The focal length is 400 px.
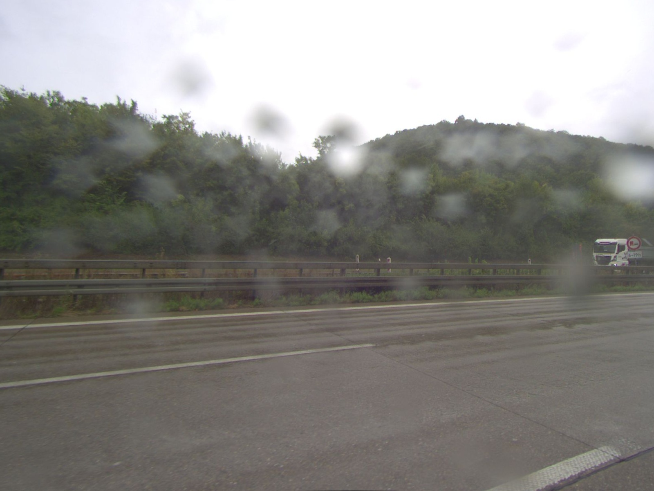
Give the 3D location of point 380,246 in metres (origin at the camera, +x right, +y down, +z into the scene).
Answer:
(5.63, 0.07, 41.91)

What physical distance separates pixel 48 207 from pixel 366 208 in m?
28.8

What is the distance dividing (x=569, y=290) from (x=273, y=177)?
29.0 meters

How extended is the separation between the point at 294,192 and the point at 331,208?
4379 millimetres

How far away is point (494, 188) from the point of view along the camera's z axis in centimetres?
5146

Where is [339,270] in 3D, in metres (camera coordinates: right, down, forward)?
(0.38, 0.75, 12.41)

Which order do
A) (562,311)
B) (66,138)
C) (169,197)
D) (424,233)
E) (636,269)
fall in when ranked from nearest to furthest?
1. (562,311)
2. (636,269)
3. (66,138)
4. (169,197)
5. (424,233)

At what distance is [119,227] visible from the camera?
31504 mm

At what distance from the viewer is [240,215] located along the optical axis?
117ft

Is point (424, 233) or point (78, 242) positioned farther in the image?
point (424, 233)

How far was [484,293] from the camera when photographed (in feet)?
45.4

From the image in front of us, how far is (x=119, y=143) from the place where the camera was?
112 feet

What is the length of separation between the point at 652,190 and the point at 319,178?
2802 centimetres

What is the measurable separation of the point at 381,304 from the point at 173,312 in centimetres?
521

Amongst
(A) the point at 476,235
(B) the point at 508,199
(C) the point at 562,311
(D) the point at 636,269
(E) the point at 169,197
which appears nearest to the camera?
(C) the point at 562,311

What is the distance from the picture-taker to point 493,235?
1842 inches

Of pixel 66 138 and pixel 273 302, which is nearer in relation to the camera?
pixel 273 302

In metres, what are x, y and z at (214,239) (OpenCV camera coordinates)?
(-9.28, -0.45, 34.20)

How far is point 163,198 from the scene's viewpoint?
121ft

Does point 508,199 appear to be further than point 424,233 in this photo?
Yes

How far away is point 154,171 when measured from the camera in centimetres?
3580

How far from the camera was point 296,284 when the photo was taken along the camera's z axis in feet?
36.8

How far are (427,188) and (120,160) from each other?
31.9m
